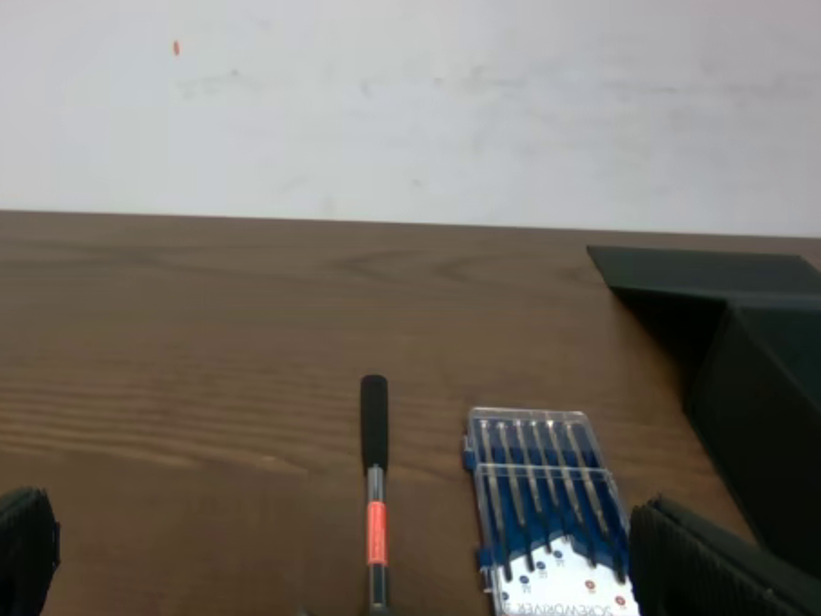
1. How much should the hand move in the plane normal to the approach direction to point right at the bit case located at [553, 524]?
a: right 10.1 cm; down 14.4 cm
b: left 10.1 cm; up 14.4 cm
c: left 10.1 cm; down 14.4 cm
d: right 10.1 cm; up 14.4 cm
a: right 10.1 cm; down 14.4 cm
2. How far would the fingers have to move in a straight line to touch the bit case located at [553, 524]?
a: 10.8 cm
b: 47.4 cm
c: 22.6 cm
c: 22.6 cm
